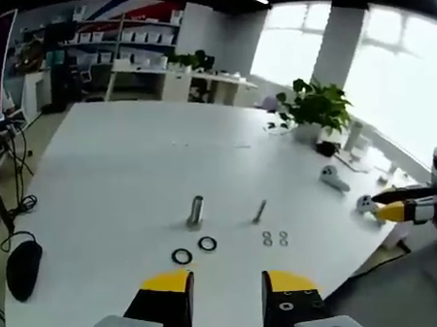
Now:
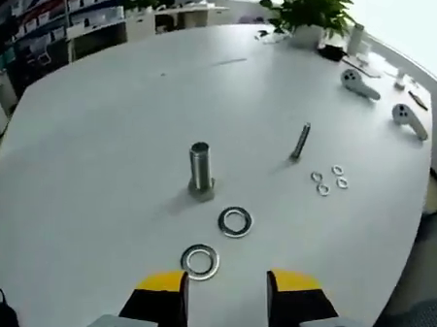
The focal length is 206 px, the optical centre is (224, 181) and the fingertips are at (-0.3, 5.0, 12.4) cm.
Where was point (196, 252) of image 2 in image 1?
[181, 252]
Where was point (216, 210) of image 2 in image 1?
[198, 236]
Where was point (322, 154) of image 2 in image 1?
[276, 222]
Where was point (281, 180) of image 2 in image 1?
[242, 231]
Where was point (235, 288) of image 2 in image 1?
[201, 282]
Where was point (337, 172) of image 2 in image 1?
[283, 234]
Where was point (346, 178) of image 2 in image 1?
[288, 239]
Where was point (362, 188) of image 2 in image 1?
[298, 248]
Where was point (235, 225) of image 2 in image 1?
[207, 246]
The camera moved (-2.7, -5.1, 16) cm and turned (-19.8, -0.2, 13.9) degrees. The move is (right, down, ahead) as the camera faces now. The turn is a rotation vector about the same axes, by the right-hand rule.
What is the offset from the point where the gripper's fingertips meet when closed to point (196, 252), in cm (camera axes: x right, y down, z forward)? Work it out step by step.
In image 1: (181, 252)
Lens distortion: too large to triangulate
Estimated depth: about 18.7 cm
Right of the camera: about -2.7 cm
Down from the camera: about 6.8 cm
From the fingertips = (right, down, depth) - fingertips = (-2.7, 6.8, 18.7) - (-0.3, 5.0, 12.4) = (-2.4, 1.8, 6.3) cm
Between the fingers? no
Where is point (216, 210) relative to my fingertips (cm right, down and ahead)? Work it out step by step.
In image 1: (198, 236)
Lens distortion: small
Corrected for the turn = (198, 236) rotated by (19.8, 0.2, -13.9) degrees = (205, 169)
Shift in y = 169 - 210 = -41 px
Pixels from centre = 169 - 181 = -12 px
Depth = (focal length * move down - pixels from centre * move ahead) / shift = (206 * (-5.1) - (-12) * 16) / (-41) = (-1050.6 - (-192)) / (-41) = -858.6 / (-41) = 20.9 cm
Right of the camera = (x - centre x) * depth / focal length = (216 - 224) * 20.9 / 206 = -0.8 cm
Down from the camera = (y - centre y) * depth / focal length = (210 - 181) * 20.9 / 206 = 2.9 cm
From the fingertips = (right, down, depth) - fingertips = (-0.8, 2.9, 20.9) - (-0.3, 5.0, 12.4) = (-0.5, -2.1, 8.5) cm
Between the fingers? no
